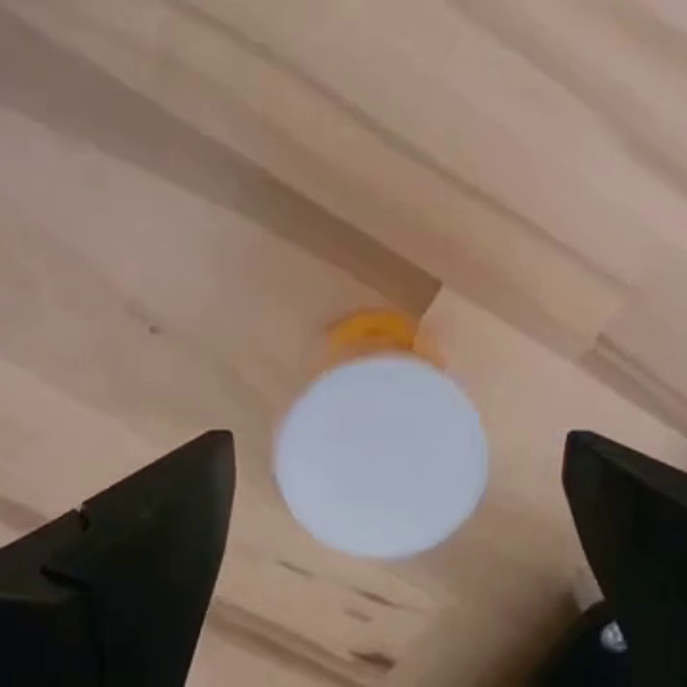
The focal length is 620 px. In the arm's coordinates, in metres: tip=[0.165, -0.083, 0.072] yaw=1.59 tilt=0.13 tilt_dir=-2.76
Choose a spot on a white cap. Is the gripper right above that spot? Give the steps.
White cap: at (380, 436)
Spot straight below the gripper: (403, 412)
Gap right in the image: about -0.004 m
Gap up in the image: about -0.006 m
Image right, in the arm's axes = (cos(yaw), sin(yaw)) = (cos(1.59), sin(1.59)) = (-0.019, 1.000)
Image up, in the arm's axes = (-sin(yaw), cos(yaw)) = (-1.000, -0.019)
Move = gap right * image right + gap up * image up = -0.004 * (-0.019, 1.000) + (-0.006) * (-1.000, -0.019) = (0.006, -0.004) m
Goal = tip + move = (0.165, -0.083) + (0.006, -0.004) = (0.171, -0.087) m
Distance to move = sqrt(0.006^2 + (-0.004)^2) = 0.007 m
Lined up (within 0.02 m)? 0.007 < 0.02, so yes
